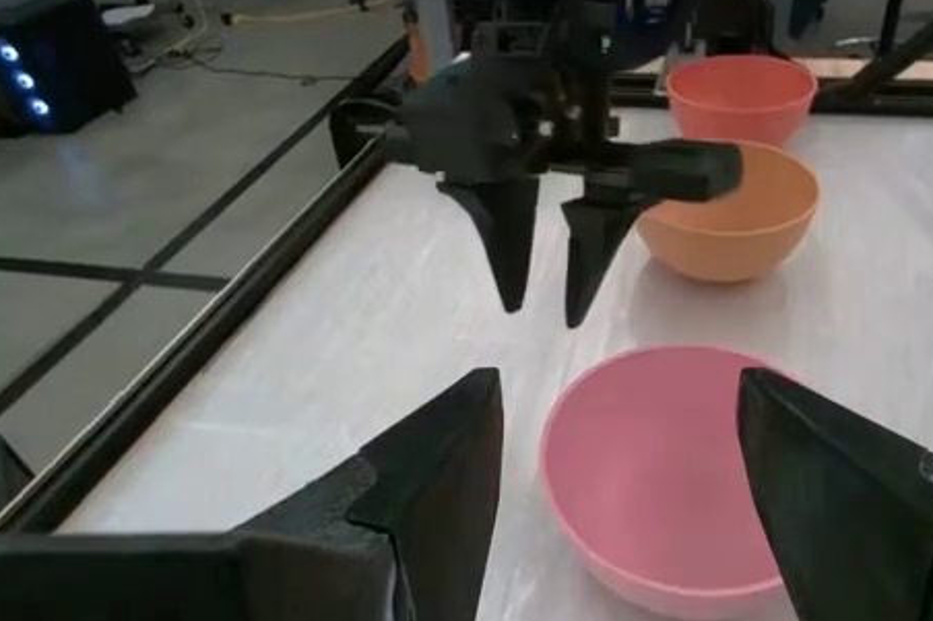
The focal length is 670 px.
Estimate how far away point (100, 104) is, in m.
2.915
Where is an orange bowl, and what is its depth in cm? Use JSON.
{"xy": [723, 240], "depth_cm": 48.1}
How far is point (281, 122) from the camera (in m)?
2.752
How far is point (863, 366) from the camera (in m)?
0.453
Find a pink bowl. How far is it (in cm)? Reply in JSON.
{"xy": [742, 93], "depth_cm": 72.4}
